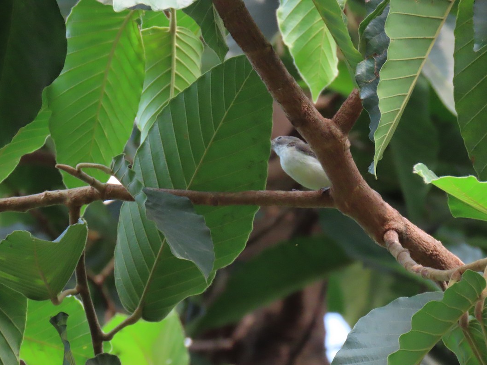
1. Let's figure out how wide the large green leaf at column 195, row 167 is. Give it in cm. Number only.
11.0
2. How much length does the large green leaf at column 195, row 167 have? Give it in cm. Number only.
23.8
